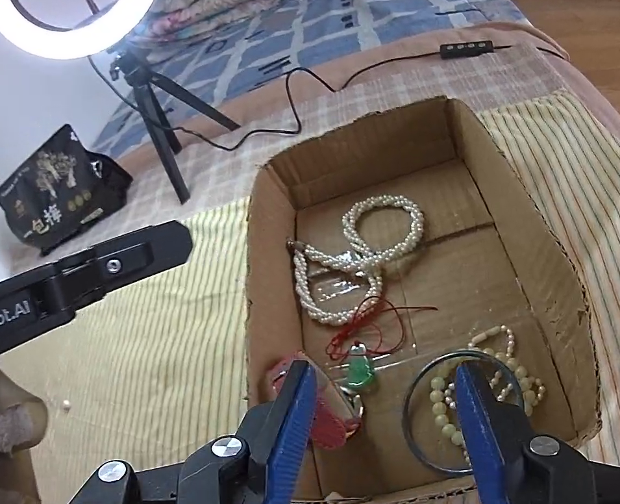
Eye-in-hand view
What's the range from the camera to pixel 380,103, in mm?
427
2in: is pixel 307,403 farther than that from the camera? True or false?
true
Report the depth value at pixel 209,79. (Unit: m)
0.764
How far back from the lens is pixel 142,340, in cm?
35.8
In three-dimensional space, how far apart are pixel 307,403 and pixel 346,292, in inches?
7.3
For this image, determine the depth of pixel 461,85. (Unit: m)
0.392
